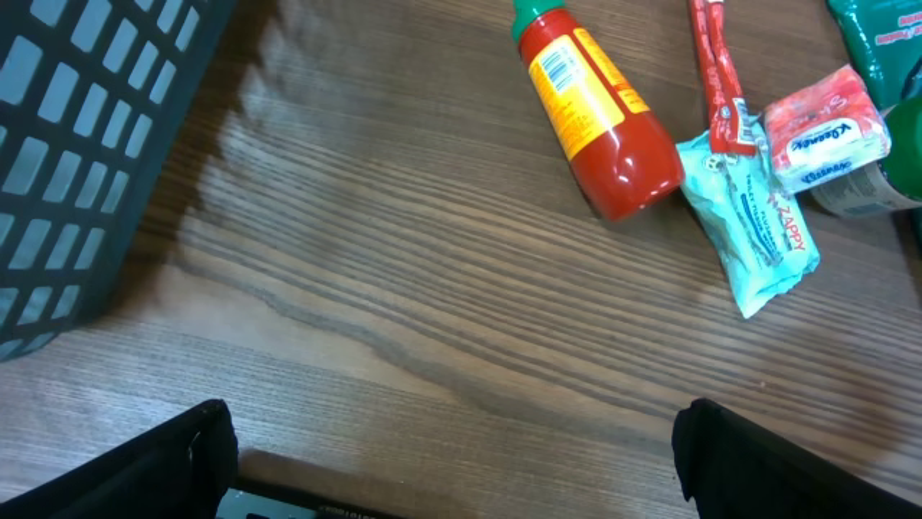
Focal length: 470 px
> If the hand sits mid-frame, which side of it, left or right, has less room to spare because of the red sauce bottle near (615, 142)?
right
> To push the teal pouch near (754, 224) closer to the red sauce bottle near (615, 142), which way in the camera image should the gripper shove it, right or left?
left
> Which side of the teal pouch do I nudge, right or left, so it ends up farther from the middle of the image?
left
